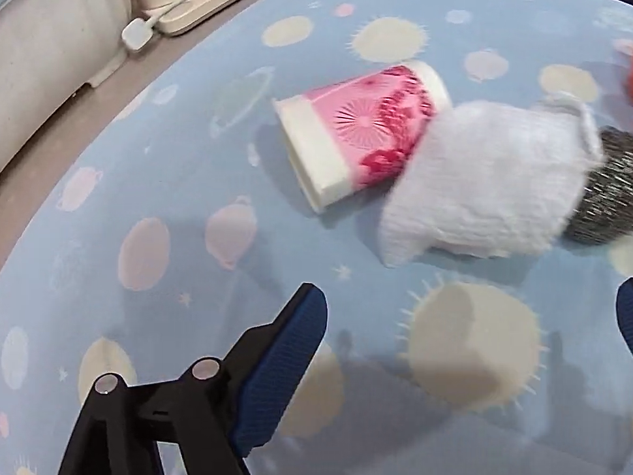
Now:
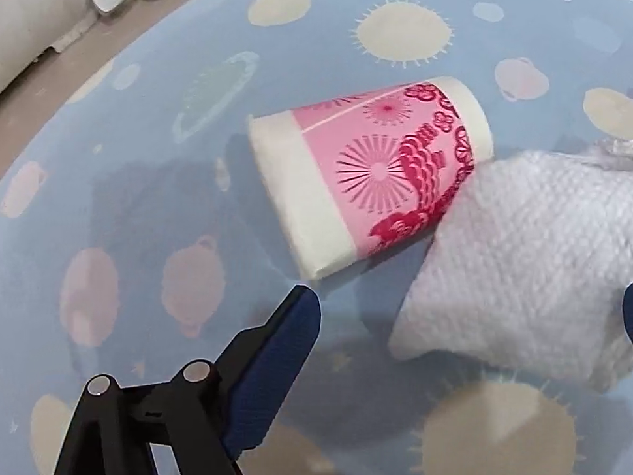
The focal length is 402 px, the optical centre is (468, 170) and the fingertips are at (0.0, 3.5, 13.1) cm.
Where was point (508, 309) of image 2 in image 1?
[452, 198]
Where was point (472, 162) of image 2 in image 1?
[432, 113]
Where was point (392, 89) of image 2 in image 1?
[375, 72]
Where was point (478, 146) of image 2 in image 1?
[437, 103]
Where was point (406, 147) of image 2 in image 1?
[383, 105]
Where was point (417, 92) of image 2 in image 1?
[391, 71]
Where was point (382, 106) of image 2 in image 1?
[366, 82]
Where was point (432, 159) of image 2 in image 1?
[403, 112]
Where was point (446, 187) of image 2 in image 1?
[415, 133]
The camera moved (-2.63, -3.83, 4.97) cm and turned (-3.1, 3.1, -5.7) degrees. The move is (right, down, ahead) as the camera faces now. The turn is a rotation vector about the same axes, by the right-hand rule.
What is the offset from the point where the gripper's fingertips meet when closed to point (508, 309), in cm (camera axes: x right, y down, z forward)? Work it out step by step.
In image 1: (452, 198)
Lens distortion: small
With the camera's turn undone = (452, 198) rotated by (3.1, -3.1, 5.7) degrees = (429, 173)
Disparity in y = 173 - 309 = -136 px
Pixels from centre = 173 - 170 = 3 px
Depth = (focal length * move down - pixels from centre * move ahead) / disparity = (402 * (-3.83) - 3 * 4.97) / (-136) = (-1539.66 - 14.91) / (-136) = -1554.57 / (-136) = 11.4 cm
Right of the camera ~ 1.2 cm
Down from the camera ~ 4.1 cm
Offset = (right, down, depth) - fingertips = (1.2, 4.1, 11.4) - (0.0, 3.5, 13.1) = (1.2, 0.6, -1.7) cm
Between the fingers? yes
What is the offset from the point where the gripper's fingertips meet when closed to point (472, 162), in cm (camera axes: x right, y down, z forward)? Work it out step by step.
In image 1: (432, 113)
Lens distortion: small
With the camera's turn undone = (432, 113) rotated by (3.1, -3.1, 5.7) degrees = (417, 86)
Disparity in y = 86 - 162 = -76 px
Pixels from centre = 86 - 170 = -84 px
Depth = (focal length * move down - pixels from centre * move ahead) / disparity = (402 * (-3.83) - (-84) * 4.97) / (-76) = (-1539.66 - (-417.48)) / (-76) = -1122.18 / (-76) = 14.8 cm
Right of the camera = (x - centre x) * depth / focal length = (472 - 468) * 14.8 / 402 = 0.1 cm
Down from the camera = (y - centre y) * depth / focal length = (162 - 170) * 14.8 / 402 = -0.3 cm
Offset = (right, down, depth) - fingertips = (0.1, -0.3, 14.8) - (0.0, 3.5, 13.1) = (0.1, -3.8, 1.7) cm
Between the fingers? no
